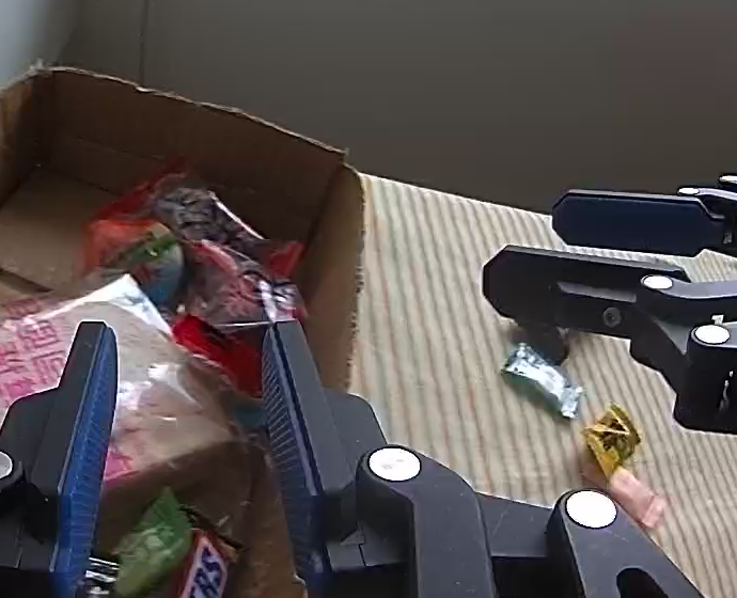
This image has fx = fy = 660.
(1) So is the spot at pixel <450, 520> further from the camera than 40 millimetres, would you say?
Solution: yes
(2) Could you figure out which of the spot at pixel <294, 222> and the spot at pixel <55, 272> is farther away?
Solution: the spot at pixel <294, 222>
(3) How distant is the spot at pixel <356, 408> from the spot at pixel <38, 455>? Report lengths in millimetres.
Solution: 47 millimetres
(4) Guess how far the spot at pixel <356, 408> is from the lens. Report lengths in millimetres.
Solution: 102 millimetres
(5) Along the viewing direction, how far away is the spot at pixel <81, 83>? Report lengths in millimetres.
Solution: 280 millimetres
